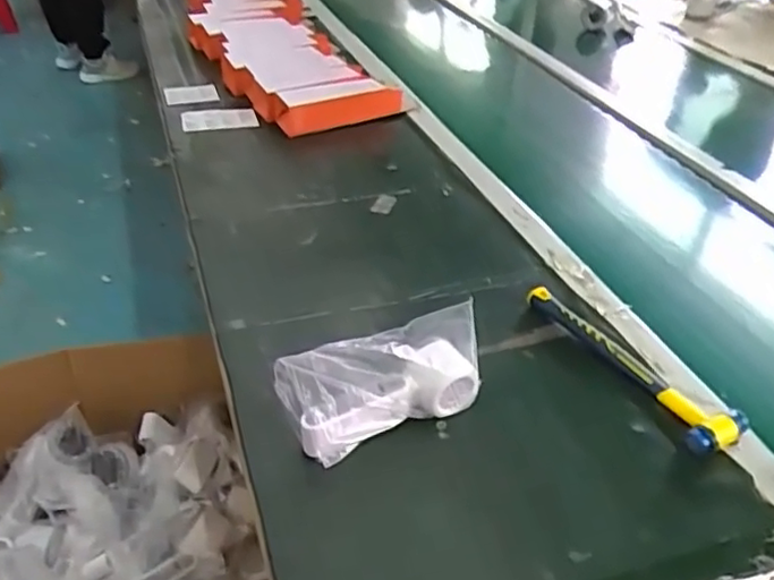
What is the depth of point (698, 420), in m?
0.674
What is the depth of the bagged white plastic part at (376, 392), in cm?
62.6
